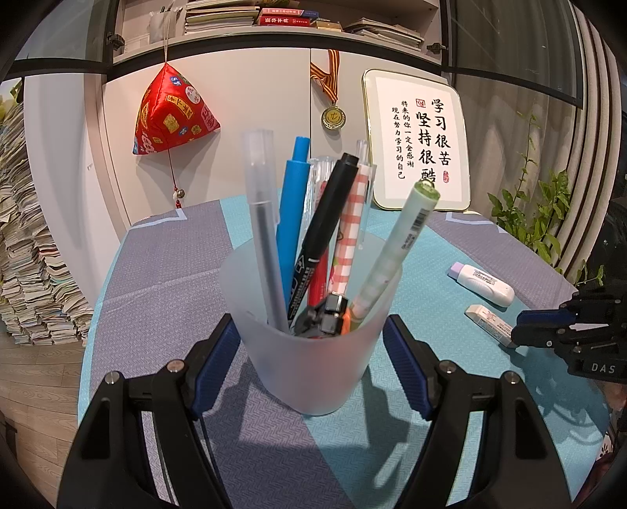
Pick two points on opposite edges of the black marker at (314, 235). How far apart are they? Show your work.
Actual size ~ 1.0 cm
Edges: (306, 232), (328, 242)
Size in pixels = sqrt((328 - 306)**2 + (242 - 232)**2) = 24 px
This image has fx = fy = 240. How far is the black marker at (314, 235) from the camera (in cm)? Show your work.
Distance = focal length * actual size / size in pixels = 240 * 1.0 / 24 = 10.0 cm
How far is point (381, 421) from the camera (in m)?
0.119
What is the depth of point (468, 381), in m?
0.063
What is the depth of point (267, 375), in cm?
10.8
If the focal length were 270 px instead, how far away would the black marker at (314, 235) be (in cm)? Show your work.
Distance = focal length * actual size / size in pixels = 270 * 1.0 / 24 = 11.2 cm
